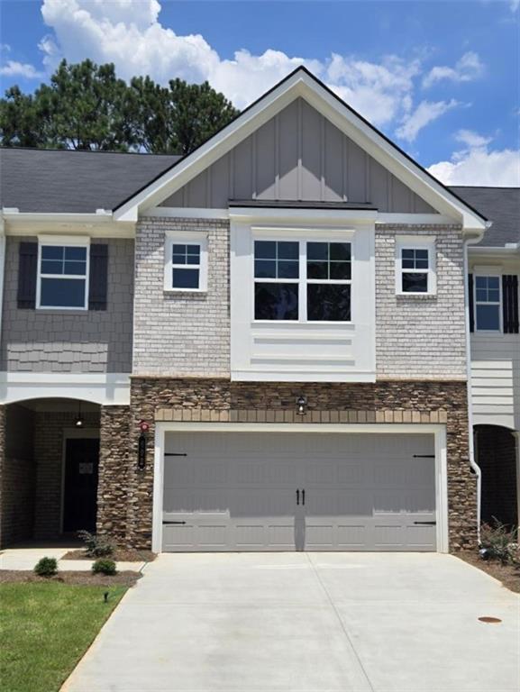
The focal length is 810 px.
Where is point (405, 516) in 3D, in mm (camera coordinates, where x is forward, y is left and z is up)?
(15133, -2734, -3198)

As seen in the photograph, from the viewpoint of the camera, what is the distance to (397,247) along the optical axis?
51.2 ft

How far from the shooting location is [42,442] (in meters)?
18.2

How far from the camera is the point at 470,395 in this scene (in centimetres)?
1568

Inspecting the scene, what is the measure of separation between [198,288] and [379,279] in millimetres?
3452

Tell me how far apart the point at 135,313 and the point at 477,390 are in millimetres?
6990

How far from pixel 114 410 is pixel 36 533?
4494 mm

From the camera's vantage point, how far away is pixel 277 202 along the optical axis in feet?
50.4

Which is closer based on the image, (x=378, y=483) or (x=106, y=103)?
(x=378, y=483)

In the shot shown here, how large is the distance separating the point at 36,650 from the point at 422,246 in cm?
1061

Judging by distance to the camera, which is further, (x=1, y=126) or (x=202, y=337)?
(x=1, y=126)

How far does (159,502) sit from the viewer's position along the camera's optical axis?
14.8 metres

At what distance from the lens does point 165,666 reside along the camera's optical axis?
7.71 m

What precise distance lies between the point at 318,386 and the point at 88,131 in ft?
76.1

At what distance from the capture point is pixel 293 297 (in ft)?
49.6

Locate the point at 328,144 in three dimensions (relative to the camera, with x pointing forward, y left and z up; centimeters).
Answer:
(1570, -133, 391)

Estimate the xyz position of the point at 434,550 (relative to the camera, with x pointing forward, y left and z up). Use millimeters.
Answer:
(15016, -3249, -3810)

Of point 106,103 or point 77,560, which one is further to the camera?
point 106,103

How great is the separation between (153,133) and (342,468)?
23505mm

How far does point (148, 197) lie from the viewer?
15.1m

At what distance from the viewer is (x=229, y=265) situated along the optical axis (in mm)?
15211
